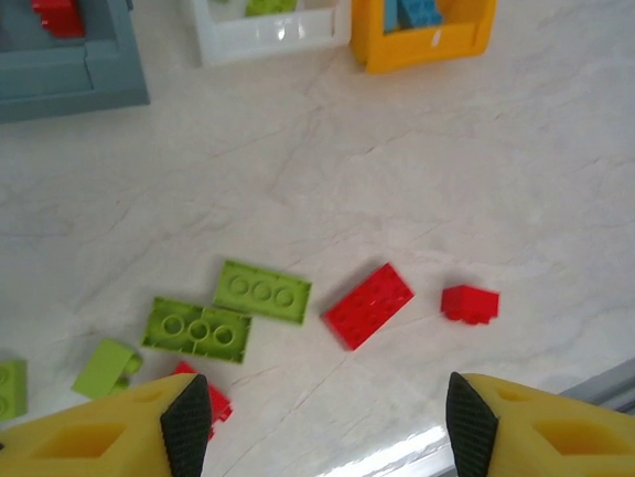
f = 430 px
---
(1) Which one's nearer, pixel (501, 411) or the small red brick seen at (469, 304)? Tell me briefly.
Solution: That would be pixel (501, 411).
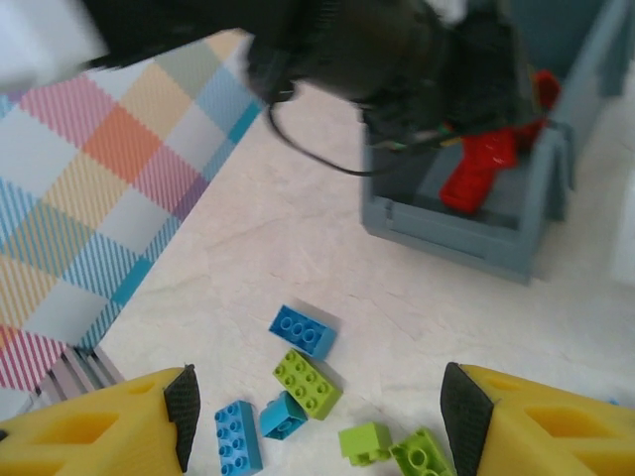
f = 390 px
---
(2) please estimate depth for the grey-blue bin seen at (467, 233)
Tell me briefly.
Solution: Looks like 30.2 cm.
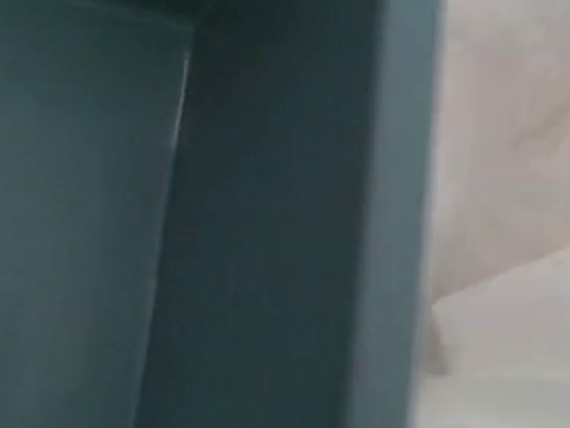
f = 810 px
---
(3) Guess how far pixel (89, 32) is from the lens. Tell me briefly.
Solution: Its depth is about 21.6 cm.
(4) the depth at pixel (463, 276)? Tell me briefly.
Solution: Its depth is about 25.1 cm.
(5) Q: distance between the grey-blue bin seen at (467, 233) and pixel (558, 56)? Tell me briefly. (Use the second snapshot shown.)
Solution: The distance is about 22.3 cm.
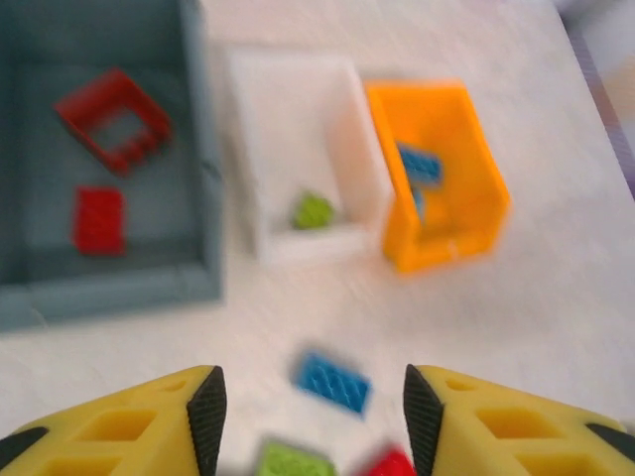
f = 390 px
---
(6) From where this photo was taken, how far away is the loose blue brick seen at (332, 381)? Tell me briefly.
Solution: It's about 33.4 cm away.
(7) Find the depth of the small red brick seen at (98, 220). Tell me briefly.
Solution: 30.4 cm, roughly.
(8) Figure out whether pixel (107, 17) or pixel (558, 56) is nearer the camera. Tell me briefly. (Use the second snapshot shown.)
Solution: Closer: pixel (107, 17)
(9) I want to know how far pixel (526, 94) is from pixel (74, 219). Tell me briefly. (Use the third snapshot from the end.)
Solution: That's roughly 59.2 cm.
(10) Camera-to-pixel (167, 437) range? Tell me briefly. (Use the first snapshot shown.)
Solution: It's about 7.2 cm away.
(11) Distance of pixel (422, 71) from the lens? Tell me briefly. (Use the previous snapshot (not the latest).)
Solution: Roughly 11.8 cm from the viewpoint.
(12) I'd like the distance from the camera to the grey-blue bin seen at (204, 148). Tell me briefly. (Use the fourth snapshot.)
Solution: 25.1 cm.
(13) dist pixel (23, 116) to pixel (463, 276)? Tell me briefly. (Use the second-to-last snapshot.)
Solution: approx 13.7 cm
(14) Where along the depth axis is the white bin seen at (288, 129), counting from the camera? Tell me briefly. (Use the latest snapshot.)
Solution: Close to 41.1 cm.
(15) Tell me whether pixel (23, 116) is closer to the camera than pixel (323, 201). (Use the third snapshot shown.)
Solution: no
